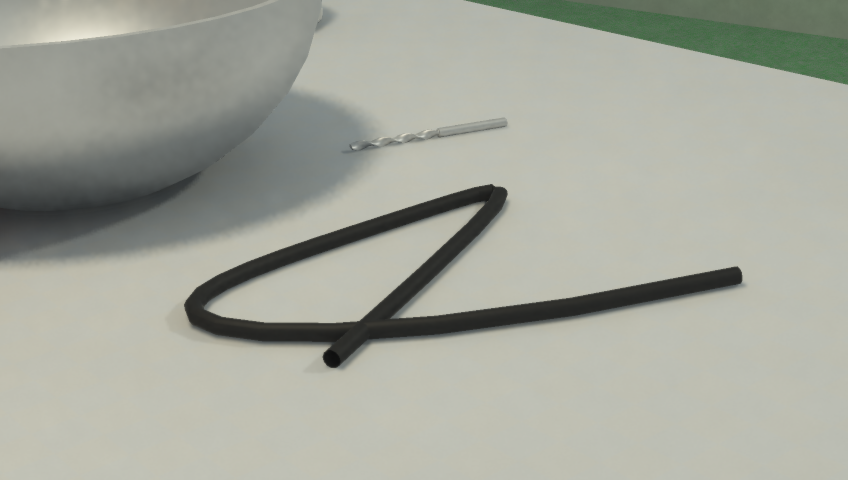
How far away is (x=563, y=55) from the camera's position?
2.082 ft

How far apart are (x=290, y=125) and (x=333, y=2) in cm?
21.8

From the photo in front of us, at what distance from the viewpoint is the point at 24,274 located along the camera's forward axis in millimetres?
424

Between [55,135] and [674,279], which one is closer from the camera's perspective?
[674,279]

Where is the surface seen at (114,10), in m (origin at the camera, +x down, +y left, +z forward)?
(-0.093, 0.126, 0.572)

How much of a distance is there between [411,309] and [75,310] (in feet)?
0.313

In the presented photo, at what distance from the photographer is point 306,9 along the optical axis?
46.3cm

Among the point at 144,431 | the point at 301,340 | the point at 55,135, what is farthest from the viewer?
the point at 55,135

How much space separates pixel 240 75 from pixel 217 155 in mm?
40

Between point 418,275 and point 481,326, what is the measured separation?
33mm

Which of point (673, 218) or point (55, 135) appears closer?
point (55, 135)

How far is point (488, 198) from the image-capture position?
46.5cm

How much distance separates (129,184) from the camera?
0.453 metres

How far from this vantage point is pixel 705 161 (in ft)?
1.621

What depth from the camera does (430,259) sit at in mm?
409

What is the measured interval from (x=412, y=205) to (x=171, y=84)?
9.1 cm

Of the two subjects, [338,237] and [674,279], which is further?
[338,237]

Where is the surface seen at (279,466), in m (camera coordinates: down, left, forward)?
(0.051, 0.032, 0.315)

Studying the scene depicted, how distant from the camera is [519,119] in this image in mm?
548

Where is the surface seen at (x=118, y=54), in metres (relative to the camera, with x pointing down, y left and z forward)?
(-0.054, 0.089, 0.409)

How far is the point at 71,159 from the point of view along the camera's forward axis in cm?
42.8

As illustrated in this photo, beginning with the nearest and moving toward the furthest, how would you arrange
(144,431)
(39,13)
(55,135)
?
(144,431)
(55,135)
(39,13)

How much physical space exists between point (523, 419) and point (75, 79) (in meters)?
0.171
